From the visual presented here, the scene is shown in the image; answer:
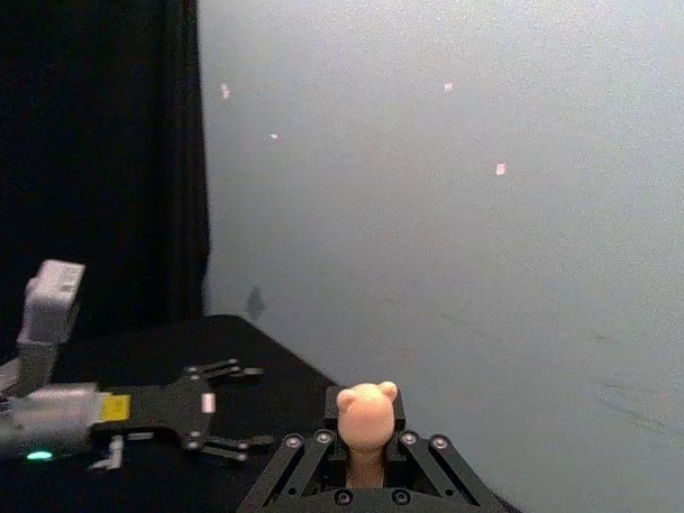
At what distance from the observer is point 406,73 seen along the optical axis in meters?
0.540

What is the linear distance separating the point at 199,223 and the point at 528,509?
0.814 meters

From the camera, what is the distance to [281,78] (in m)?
0.735

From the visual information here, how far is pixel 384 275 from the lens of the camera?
1.988ft

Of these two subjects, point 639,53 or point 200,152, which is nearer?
point 639,53

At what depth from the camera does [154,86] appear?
3.056 feet

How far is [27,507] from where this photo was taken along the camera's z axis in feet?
1.402

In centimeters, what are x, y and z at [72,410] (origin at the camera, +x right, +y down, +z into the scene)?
(-21.7, 12.4, 35.3)

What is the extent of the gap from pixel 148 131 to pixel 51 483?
71.1 centimetres

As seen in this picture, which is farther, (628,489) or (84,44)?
(84,44)

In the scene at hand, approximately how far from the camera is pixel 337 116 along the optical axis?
0.642 metres

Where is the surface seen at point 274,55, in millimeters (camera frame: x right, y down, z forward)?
(-114, -340, 745)

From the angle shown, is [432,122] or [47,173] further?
[47,173]

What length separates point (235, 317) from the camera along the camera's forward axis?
3.060 ft

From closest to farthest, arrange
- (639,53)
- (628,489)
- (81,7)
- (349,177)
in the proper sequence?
(639,53) < (628,489) < (349,177) < (81,7)

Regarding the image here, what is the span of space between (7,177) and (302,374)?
0.660 m

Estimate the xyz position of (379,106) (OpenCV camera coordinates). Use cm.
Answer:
(4.9, -19.7, 57.9)

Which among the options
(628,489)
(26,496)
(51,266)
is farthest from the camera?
(26,496)

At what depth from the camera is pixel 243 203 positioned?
0.881 meters

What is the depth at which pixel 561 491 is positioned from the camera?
1.470 feet

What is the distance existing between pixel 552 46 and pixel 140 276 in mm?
919

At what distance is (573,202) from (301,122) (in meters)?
0.441

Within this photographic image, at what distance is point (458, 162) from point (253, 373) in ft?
1.051
